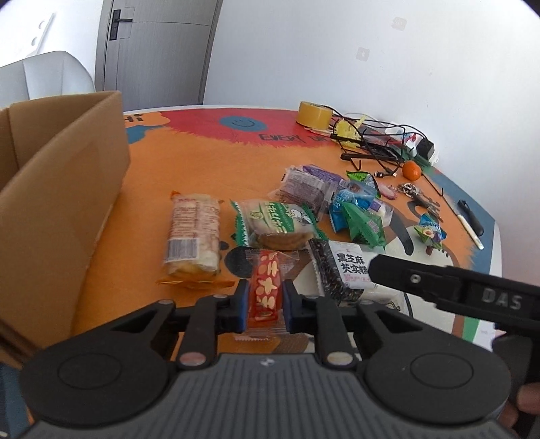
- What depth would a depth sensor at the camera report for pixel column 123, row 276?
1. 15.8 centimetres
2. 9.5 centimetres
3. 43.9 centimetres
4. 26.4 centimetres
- 1
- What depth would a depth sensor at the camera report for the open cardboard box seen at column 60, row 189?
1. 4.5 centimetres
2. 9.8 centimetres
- 2
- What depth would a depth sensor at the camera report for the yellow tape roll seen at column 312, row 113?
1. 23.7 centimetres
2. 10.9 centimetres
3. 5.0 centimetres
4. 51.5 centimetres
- 4
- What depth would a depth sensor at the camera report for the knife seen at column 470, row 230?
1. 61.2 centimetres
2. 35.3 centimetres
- 2
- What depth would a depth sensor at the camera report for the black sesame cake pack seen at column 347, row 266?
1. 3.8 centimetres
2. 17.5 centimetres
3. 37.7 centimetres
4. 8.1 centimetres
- 2
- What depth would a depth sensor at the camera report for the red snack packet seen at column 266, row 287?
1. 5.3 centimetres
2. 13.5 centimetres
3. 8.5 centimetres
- 2
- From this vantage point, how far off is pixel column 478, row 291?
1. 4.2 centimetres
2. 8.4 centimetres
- 2
